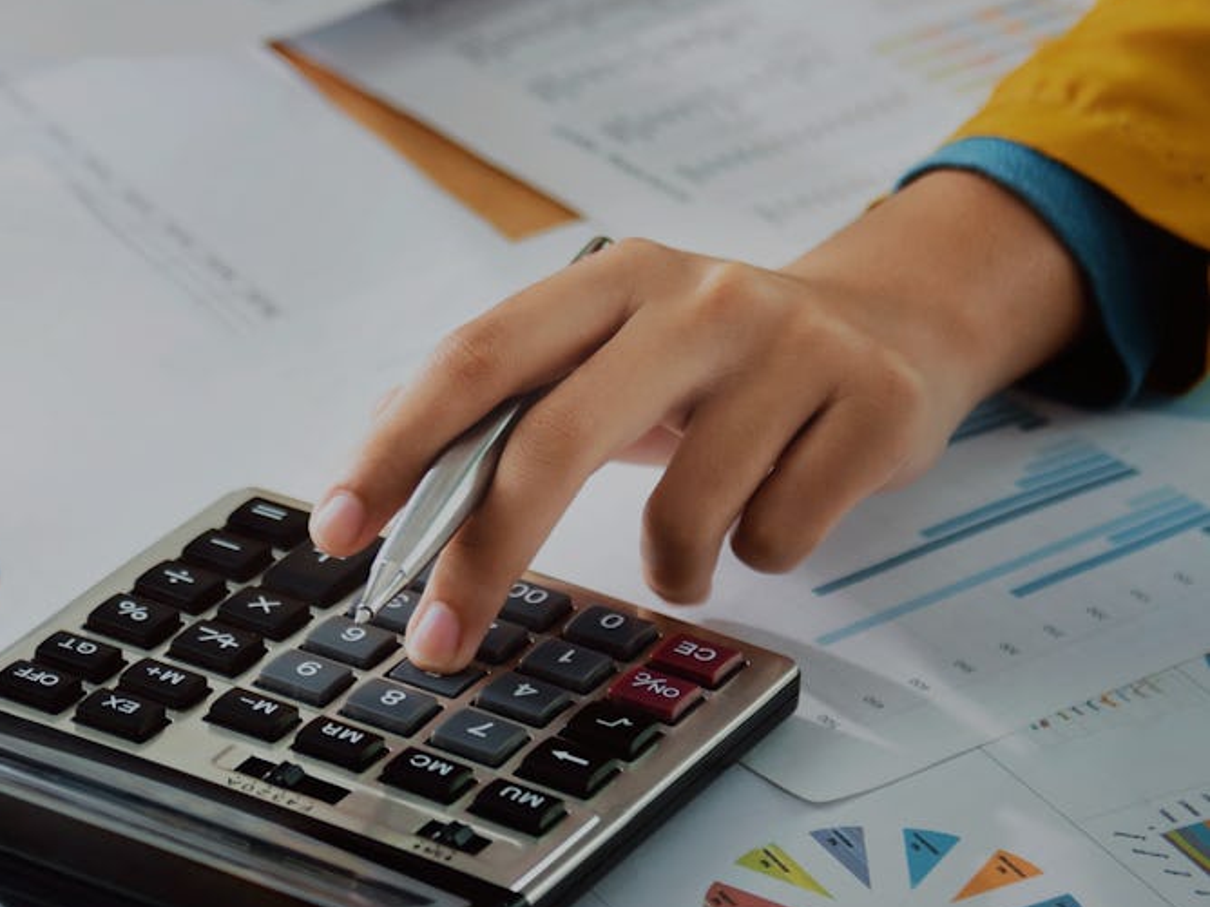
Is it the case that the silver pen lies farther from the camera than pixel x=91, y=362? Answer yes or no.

No

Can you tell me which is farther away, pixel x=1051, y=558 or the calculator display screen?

pixel x=1051, y=558

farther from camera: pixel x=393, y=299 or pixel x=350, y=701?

pixel x=393, y=299

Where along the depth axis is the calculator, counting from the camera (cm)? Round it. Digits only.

66

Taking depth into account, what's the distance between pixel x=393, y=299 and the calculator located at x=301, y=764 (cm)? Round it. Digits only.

19

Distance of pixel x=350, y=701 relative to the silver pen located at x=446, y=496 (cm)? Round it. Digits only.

4

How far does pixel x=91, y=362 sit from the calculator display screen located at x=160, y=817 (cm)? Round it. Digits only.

18

